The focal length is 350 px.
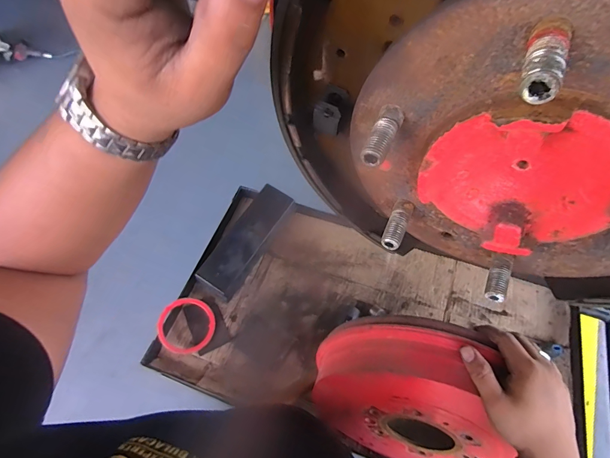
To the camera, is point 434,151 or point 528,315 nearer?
point 434,151

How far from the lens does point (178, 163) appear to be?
5.193 ft

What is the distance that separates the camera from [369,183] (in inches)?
8.99

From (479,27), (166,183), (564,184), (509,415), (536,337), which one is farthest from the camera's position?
(166,183)

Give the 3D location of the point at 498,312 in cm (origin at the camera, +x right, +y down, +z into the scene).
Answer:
(41.8, 18.0, 76.0)

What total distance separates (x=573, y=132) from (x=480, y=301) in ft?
2.35

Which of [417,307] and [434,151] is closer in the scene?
[434,151]

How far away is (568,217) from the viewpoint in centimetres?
17.7

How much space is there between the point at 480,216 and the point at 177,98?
17.1 centimetres

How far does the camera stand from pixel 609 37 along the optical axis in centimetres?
11.6

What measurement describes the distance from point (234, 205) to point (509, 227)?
76.1 cm

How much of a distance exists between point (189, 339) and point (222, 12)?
0.72m

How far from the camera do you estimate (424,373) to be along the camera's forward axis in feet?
1.38

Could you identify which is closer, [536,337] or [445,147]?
[445,147]

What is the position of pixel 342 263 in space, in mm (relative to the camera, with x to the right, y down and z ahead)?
(87, 80, 823)

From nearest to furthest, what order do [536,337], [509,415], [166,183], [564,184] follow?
1. [564,184]
2. [509,415]
3. [536,337]
4. [166,183]

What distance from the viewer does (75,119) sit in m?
0.20

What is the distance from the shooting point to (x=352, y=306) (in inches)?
30.57

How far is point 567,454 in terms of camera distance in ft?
1.13

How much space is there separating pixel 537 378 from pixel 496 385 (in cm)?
4.3

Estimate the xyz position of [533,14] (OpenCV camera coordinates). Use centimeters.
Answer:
(7.8, -7.3, 12.0)

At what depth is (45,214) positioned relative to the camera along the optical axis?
0.25 metres

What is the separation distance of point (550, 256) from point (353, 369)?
33.1cm
